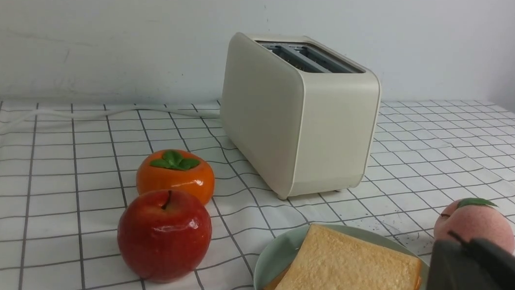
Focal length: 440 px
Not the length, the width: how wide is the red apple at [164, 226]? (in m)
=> approximately 0.077 metres
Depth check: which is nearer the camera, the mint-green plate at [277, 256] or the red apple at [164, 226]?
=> the red apple
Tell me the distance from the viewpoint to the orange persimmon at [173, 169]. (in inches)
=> approximately 18.0 inches
